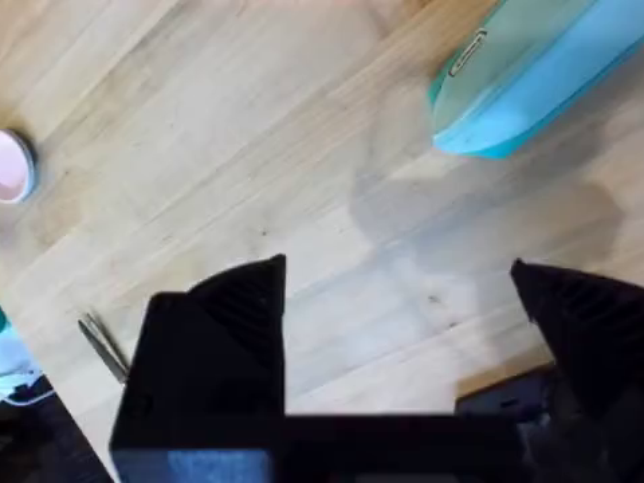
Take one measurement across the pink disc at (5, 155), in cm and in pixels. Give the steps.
Actual size ≈ 8.3 cm
Endpoints: (5, 129), (5, 203)
Apparent size = 203 - 129 = 74 px
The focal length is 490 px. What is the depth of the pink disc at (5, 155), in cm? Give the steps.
Distance from the camera = focal length × actual size / apparent size = 490 × 8.3 / 74 = 55.0 cm
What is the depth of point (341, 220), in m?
0.425
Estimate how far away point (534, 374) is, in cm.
39.0
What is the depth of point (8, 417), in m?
1.888
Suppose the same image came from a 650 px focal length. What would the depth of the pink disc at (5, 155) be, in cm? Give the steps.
Distance from the camera = focal length × actual size / apparent size = 650 × 8.3 / 74 = 72.9 cm
